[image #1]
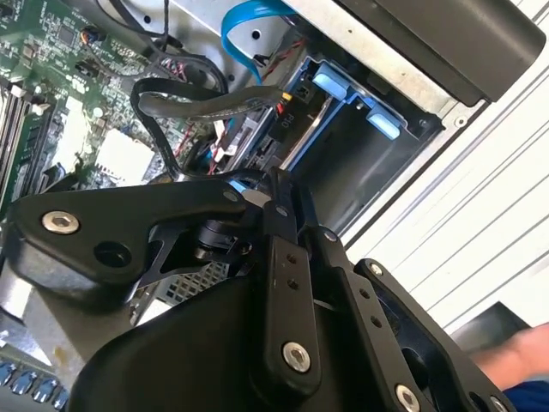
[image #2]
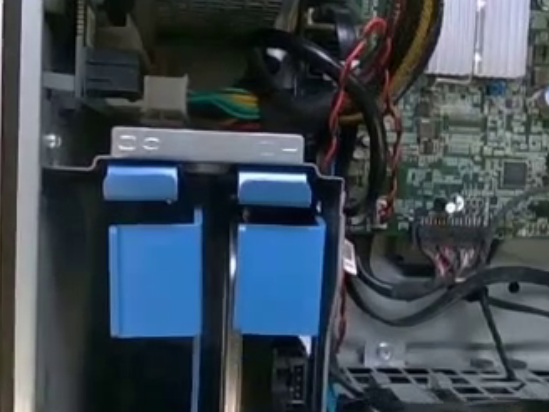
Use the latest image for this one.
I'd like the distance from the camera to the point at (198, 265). 153 millimeters.
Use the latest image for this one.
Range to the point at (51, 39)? 149 millimeters.
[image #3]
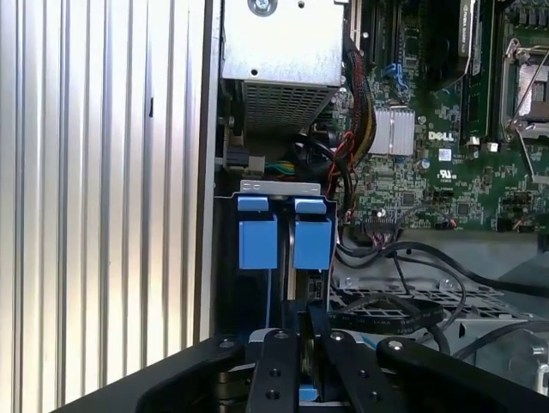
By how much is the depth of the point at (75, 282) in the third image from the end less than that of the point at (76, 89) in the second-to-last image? 92 millimeters.
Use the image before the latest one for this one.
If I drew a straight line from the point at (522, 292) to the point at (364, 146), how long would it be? 110 millimeters.
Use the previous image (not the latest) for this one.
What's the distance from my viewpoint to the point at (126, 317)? 150 millimeters.
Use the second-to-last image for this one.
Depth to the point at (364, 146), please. 282 millimeters.
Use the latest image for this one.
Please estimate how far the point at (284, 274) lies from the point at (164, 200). 181 millimeters.
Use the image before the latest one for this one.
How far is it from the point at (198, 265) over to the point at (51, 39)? 61 millimeters.
